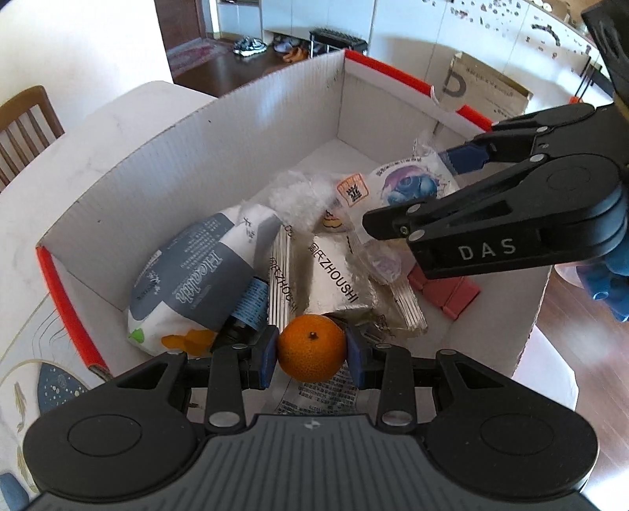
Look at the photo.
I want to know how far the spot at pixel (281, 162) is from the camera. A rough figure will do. In camera coordinates, the spot at pixel (281, 162) has a depth of 264 mm.
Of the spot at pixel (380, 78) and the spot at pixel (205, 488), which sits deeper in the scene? In terms of distance to the camera, between the spot at pixel (380, 78) and the spot at pixel (205, 488) the larger belongs to the spot at pixel (380, 78).
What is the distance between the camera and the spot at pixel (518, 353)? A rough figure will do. Measured from the camera, the spot at pixel (518, 353) is 95 mm away.
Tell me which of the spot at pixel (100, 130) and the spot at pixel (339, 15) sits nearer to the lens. From the camera's viewpoint, the closer of the spot at pixel (100, 130) and the spot at pixel (339, 15) is the spot at pixel (100, 130).
